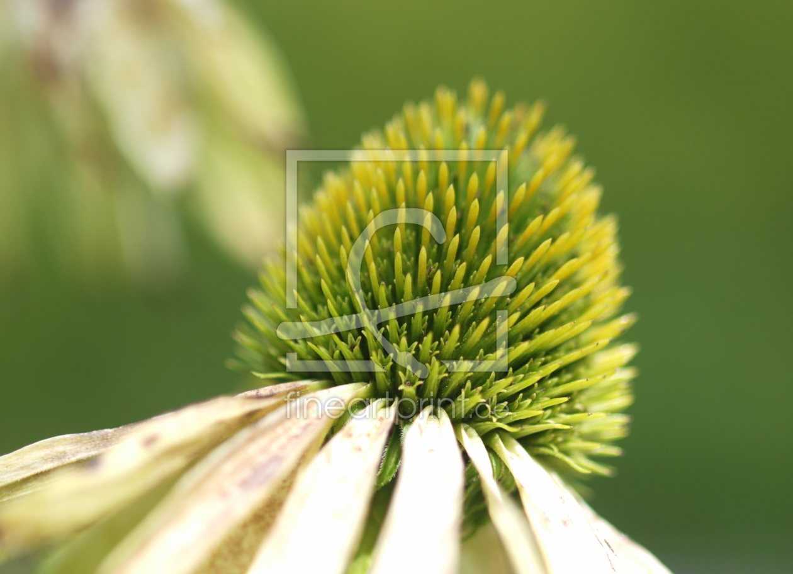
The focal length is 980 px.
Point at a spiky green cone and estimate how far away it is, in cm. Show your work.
Pixel: (411, 265)
Edges: (328, 173), (627, 417)
Span in the image = sqrt((627 - 328)**2 + (417 - 173)**2) = 386 px
Actual span ~ 3.1 cm
Depth = focal length * actual span / span in the image = 980 * 3.1 / 386 = 7.9 cm
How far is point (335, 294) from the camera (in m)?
0.078
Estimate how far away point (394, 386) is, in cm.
7.3
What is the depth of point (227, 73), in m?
0.098
